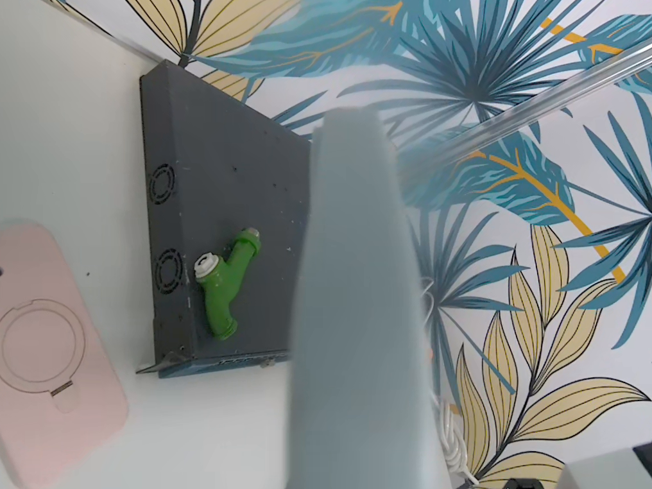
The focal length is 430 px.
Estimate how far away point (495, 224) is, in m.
0.84
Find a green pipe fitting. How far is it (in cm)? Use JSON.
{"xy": [221, 275], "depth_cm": 36.6}
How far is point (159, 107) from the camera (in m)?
0.43
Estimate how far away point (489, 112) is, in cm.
84.6
